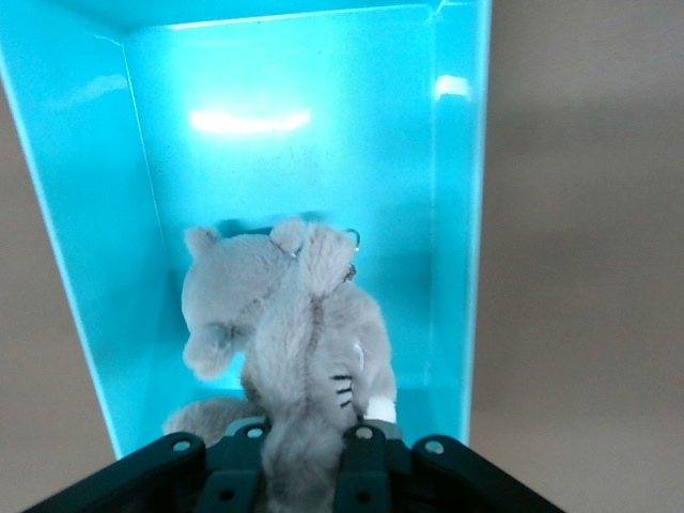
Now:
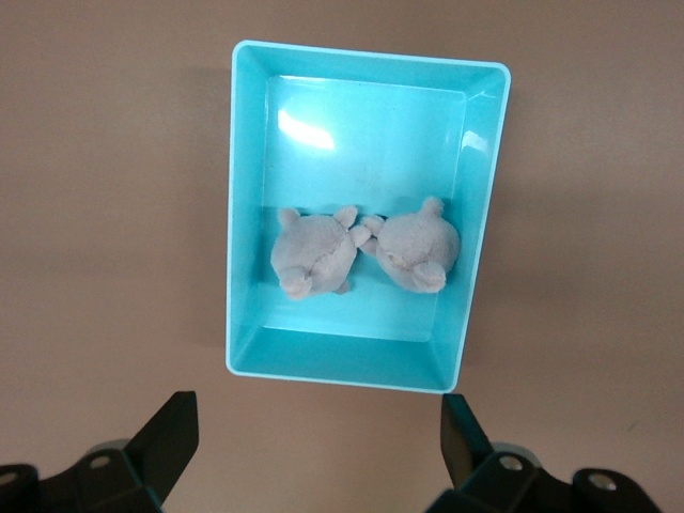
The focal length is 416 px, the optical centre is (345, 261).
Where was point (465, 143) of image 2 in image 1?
[441, 90]
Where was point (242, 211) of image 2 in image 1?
[97, 252]
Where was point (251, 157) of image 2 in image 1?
[105, 166]
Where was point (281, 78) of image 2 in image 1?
[140, 34]
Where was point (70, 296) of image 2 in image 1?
out of view
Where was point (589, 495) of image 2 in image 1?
on the gripper
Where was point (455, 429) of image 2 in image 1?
on the gripper
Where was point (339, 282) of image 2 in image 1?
hidden
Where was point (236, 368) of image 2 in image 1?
hidden
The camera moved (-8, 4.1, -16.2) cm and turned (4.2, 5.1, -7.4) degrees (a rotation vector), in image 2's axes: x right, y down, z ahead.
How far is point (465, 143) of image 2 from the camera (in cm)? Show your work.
In image 1: (441, 90)
Lens distortion: small
Corrected for the turn = (441, 90) rotated by (-4.2, -5.1, 7.4) degrees = (419, 138)
Parallax in x = 419 - 465 = -46 px
Pixels from centre = 419 - 345 = 74 px
Depth = (focal length * move right - pixels from centre * move ahead) / parallax = (416 * (-8) - 74 * (-16.2)) / (-46) = (-3328 - (-1198.8)) / (-46) = -2129.2 / (-46) = 46.3 cm
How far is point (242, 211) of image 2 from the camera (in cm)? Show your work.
In image 1: (97, 252)
Lens distortion: small
Corrected for the turn = (97, 252) rotated by (-4.2, -5.1, 7.4) degrees = (46, 247)
Parallax in x = 46 - 242 = -196 px
Pixels from centre = 46 - 345 = -299 px
Depth = (focal length * move right - pixels from centre * move ahead) / parallax = (416 * (-8) - (-299) * (-16.2)) / (-196) = (-3328 - 4843.8) / (-196) = -8171.8 / (-196) = 41.7 cm
